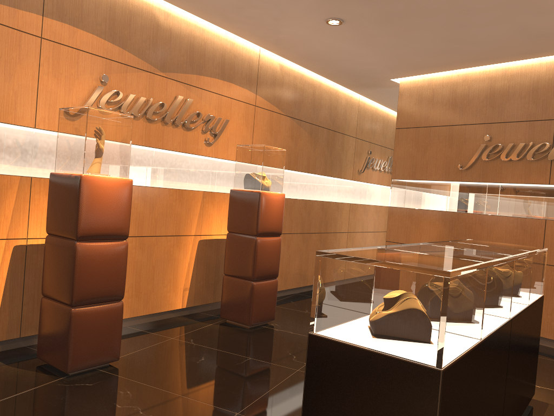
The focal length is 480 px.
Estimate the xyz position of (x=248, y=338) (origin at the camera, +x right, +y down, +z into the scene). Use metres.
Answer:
(-0.29, 1.32, 4.85)

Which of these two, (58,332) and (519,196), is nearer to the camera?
(58,332)

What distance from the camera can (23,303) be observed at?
4.01 meters

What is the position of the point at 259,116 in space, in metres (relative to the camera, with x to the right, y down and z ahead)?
(-0.22, -1.20, 6.27)

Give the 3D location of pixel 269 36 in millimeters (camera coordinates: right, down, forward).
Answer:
(-91, -2001, 5590)

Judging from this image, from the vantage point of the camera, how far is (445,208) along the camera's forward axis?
6.45 meters

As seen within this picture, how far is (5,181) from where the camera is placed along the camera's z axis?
381cm

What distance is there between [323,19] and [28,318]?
156 inches

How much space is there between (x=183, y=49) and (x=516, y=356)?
4.23m

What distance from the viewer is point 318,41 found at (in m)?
5.65

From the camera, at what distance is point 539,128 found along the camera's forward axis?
18.4 ft

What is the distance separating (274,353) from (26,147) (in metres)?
2.79

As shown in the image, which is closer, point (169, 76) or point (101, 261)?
point (101, 261)

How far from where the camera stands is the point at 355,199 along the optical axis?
8595 millimetres

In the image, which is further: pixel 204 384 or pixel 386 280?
pixel 204 384

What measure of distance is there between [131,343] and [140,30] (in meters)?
3.00

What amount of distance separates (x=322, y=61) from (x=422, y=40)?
4.92 feet

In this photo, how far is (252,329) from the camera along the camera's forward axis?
522cm

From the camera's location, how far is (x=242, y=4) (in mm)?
4715

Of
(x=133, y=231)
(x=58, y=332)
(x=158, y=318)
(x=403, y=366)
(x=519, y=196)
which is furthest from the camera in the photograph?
(x=519, y=196)

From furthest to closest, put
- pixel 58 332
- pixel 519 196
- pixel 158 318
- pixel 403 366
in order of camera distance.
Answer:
pixel 519 196
pixel 158 318
pixel 58 332
pixel 403 366

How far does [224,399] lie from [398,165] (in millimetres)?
4652

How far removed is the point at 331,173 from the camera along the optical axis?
309 inches
